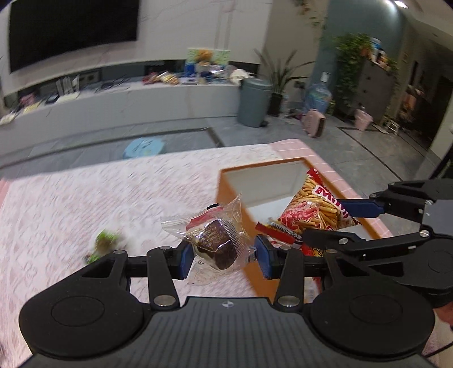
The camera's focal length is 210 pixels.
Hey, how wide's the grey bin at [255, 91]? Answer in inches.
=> Close to 9.7 in.
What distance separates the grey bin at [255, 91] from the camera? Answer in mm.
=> It's roughly 1573 mm from the lens.
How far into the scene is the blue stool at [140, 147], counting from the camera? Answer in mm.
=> Its depth is about 1068 mm.
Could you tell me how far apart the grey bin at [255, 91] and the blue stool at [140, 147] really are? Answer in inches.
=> Around 40.5 in, point to point.
